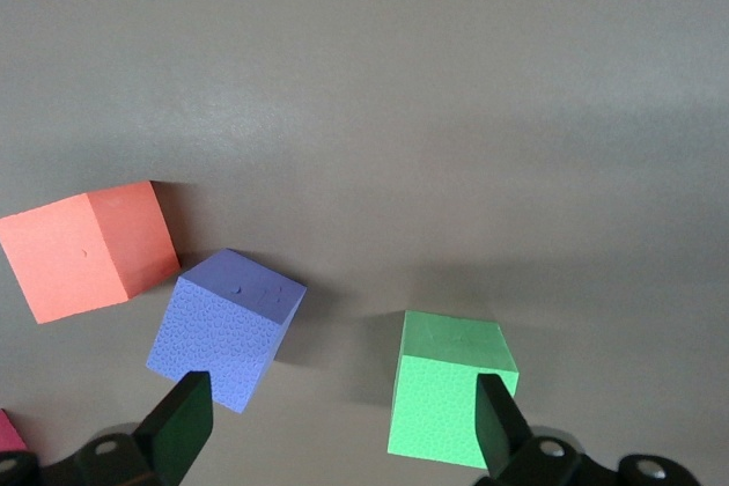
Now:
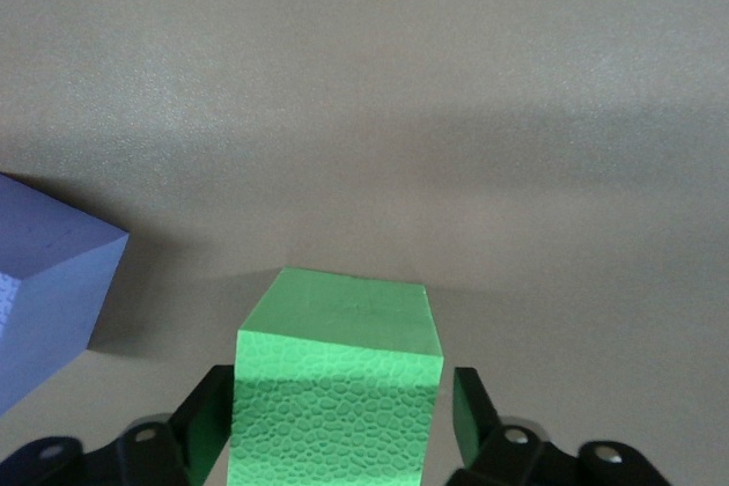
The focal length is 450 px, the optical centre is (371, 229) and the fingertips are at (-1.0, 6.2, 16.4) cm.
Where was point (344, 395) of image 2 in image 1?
[461, 392]
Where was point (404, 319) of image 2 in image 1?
[490, 348]
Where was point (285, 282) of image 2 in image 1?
[412, 322]
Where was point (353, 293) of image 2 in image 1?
[455, 329]
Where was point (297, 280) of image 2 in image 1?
[419, 320]
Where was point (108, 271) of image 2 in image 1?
[295, 312]
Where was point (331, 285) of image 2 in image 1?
[440, 323]
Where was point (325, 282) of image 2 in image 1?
[436, 321]
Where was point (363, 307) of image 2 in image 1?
[464, 339]
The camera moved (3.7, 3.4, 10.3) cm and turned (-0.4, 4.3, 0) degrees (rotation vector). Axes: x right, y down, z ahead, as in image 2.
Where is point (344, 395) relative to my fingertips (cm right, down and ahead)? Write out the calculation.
Same point in image 1: (461, 392)
Lens distortion: small
With the camera's turn undone = (461, 392) rotated by (0.4, -4.3, 0) degrees = (426, 387)
Shift in x = 426 - 344 = 82 px
Pixels from centre = 426 - 371 = 55 px
Depth = (focal length · move right - pixels from centre · move ahead) / shift = (450 · 3.7 - 55 · 10.3) / 82 = (1665 - 566.5) / 82 = 1098.5 / 82 = 13.4 cm
Right of the camera = (x - centre x) · depth / focal length = (344 - 371) · 13.4 / 450 = -0.8 cm
Down from the camera = (y - centre y) · depth / focal length = (395 - 229) · 13.4 / 450 = 4.9 cm
From the fingertips = (right, down, depth) - fingertips = (-0.8, 4.9, 13.4) - (-1.0, 6.2, 16.4) = (0.2, -1.3, -3.0) cm
Between the fingers? maybe
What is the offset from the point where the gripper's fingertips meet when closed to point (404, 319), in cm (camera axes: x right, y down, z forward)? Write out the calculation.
Same point in image 1: (490, 348)
Lens distortion: small
With the camera's turn undone = (490, 348) rotated by (0.4, -4.3, 0) degrees = (454, 343)
Shift in x = 454 - 404 = 50 px
Pixels from centre = 454 - 371 = 83 px
Depth = (focal length · move right - pixels from centre · move ahead) / shift = (450 · 3.7 - 83 · 10.3) / 50 = (1665 - 854.9) / 50 = 810.1 / 50 = 16.2 cm
Right of the camera = (x - centre x) · depth / focal length = (404 - 371) · 16.2 / 450 = 1.2 cm
Down from the camera = (y - centre y) · depth / focal length = (319 - 229) · 16.2 / 450 = 3.2 cm
From the fingertips = (right, down, depth) - fingertips = (1.2, 3.2, 16.2) - (-1.0, 6.2, 16.4) = (2.2, -3.0, -0.2) cm
Between the fingers? no
